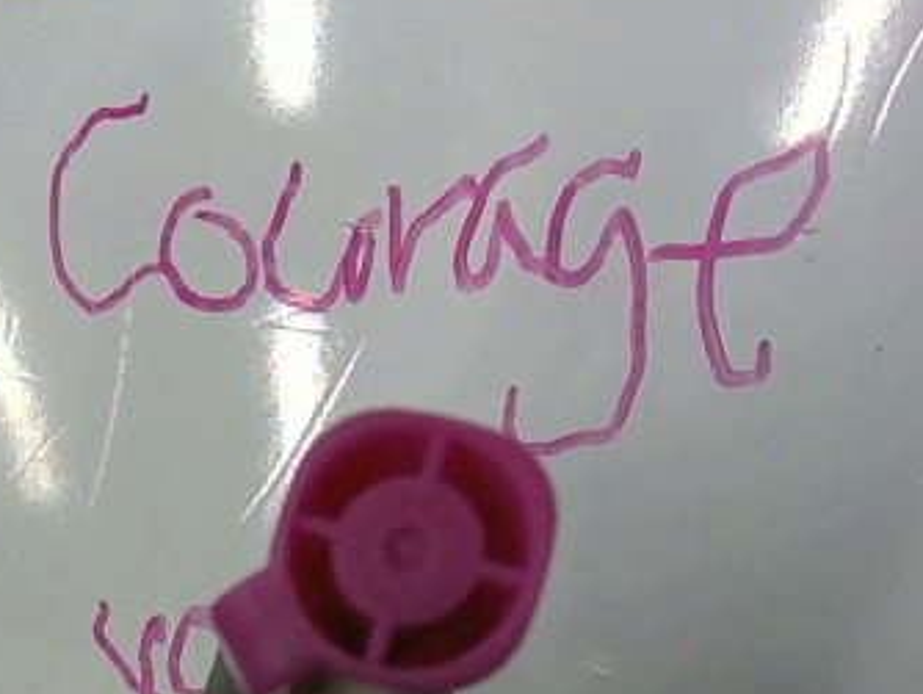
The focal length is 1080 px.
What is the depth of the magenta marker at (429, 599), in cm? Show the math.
True size ~ 1.7 cm
Edge pixels: (283, 508), (513, 651)
Apparent size = sqrt((513 - 283)**2 + (651 - 508)**2) = 271 px
Depth = focal length * true size / apparent size = 1080 * 1.7 / 271 = 6.8 cm
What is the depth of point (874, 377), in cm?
16.0
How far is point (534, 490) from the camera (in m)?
0.06
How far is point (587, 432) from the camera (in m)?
0.18
